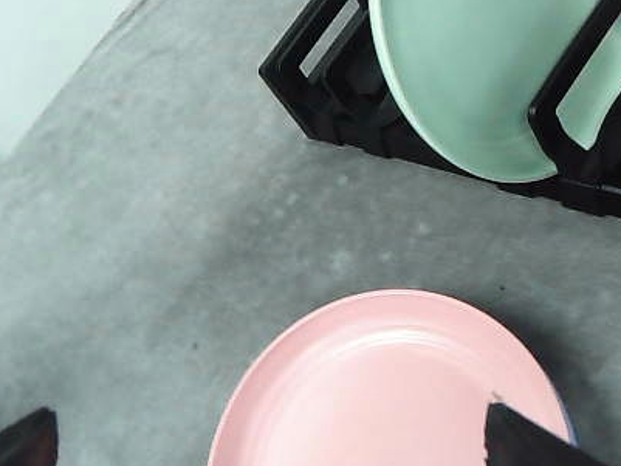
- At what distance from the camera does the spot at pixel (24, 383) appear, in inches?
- 23.4 in
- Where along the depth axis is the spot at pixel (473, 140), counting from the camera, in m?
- 0.385 m
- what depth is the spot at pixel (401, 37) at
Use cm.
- 36.3 cm
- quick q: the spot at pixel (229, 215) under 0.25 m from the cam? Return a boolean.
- false
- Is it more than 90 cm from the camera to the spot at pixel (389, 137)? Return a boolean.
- false
